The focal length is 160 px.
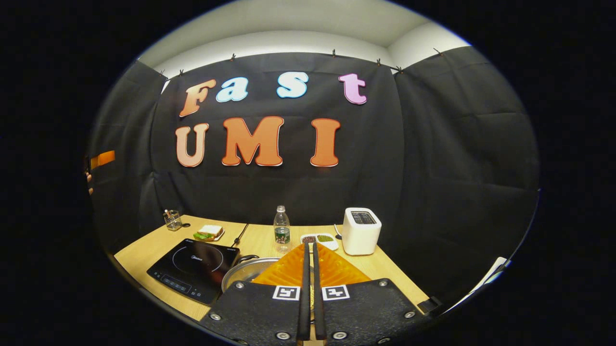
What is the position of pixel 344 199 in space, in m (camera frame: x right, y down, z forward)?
(0.207, 0.150, 0.869)

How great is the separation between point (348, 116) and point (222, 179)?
33.23 inches

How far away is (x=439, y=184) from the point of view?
602 mm

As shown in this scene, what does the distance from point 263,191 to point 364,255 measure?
61.4cm

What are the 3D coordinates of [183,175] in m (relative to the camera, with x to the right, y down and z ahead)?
(-0.800, -0.013, 0.735)

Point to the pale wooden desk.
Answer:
(144, 247)

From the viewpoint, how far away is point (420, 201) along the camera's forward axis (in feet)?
2.35

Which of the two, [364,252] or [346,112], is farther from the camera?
[346,112]

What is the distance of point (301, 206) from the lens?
84.5cm

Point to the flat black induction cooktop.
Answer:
(195, 269)

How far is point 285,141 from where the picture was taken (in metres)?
0.80

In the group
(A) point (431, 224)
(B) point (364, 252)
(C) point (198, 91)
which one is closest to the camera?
(B) point (364, 252)

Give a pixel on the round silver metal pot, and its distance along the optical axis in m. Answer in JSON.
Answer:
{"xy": [243, 271], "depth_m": 0.325}

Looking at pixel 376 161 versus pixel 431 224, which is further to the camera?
pixel 376 161

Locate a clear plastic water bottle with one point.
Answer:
(281,233)

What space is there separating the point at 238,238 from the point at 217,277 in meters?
0.30

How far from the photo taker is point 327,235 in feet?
2.14

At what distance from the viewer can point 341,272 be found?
0.279 feet

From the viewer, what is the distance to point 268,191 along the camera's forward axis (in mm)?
817

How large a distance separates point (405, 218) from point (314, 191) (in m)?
0.62

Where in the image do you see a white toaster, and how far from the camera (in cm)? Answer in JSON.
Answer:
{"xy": [361, 230], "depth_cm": 48.0}

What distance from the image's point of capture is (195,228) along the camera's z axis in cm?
59.1
